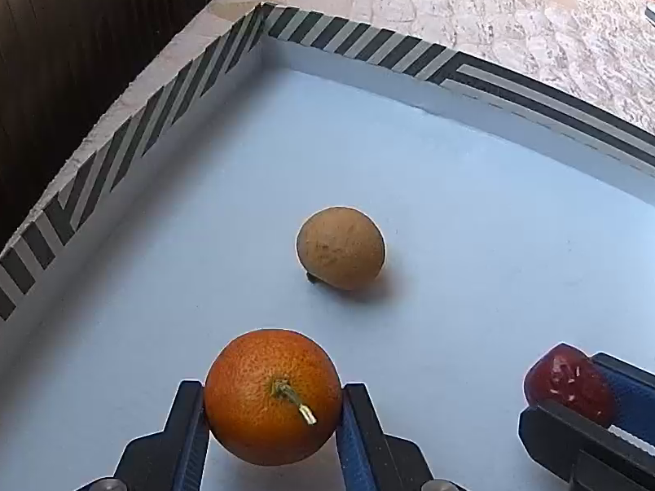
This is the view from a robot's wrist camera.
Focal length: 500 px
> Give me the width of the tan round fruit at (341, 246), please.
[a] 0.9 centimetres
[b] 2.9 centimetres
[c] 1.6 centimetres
[b] 2.9 centimetres
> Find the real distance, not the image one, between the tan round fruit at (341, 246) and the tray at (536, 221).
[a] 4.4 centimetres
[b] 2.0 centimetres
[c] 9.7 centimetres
[c] 9.7 centimetres
